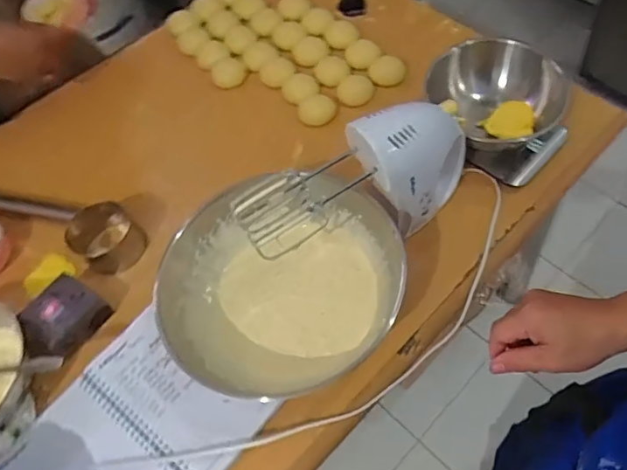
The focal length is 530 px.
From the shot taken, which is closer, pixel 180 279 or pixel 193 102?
pixel 180 279

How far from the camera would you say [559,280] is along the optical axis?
1390mm

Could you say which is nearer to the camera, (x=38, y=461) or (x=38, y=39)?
(x=38, y=461)

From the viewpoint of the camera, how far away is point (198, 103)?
0.876m

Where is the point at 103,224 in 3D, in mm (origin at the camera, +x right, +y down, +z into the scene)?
(-263, -14, 735)

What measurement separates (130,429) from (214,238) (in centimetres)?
22.9

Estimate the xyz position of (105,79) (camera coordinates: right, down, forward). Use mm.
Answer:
(-322, -248, 903)

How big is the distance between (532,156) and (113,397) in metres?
0.606

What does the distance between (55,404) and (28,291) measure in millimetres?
165

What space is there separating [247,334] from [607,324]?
389mm

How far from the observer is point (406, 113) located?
1.794 ft

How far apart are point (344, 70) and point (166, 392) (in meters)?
0.533

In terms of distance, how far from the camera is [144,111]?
2.894 feet

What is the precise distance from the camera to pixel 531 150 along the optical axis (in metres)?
0.699

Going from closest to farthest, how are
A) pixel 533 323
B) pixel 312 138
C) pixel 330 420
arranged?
1. pixel 533 323
2. pixel 330 420
3. pixel 312 138

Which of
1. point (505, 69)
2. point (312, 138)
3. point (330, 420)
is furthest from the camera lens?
point (312, 138)

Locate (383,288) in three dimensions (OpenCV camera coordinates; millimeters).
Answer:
(84, 62, 608)

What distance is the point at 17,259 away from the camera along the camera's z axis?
769mm

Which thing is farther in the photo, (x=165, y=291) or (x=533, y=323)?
(x=165, y=291)

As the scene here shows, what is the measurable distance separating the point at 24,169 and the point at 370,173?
602 millimetres

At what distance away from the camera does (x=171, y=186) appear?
86.8 cm

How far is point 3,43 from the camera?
79.9cm

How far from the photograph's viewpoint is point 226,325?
629 mm
